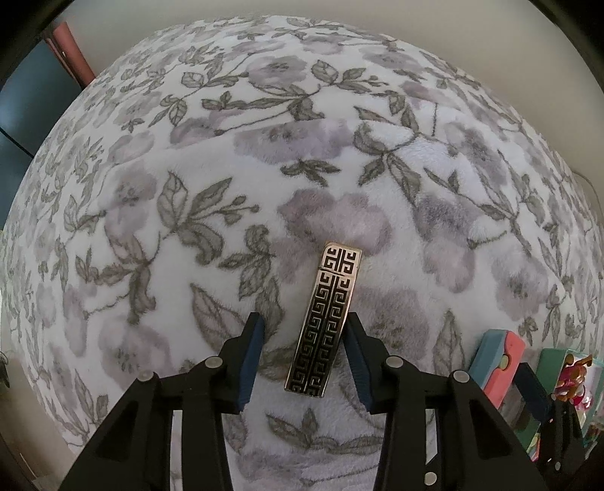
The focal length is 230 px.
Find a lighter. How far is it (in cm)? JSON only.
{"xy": [324, 321], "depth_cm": 11.3}
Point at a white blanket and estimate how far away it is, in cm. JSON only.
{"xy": [264, 159], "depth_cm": 14.3}
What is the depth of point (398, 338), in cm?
12.0
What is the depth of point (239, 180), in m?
0.144
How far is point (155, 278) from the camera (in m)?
0.130
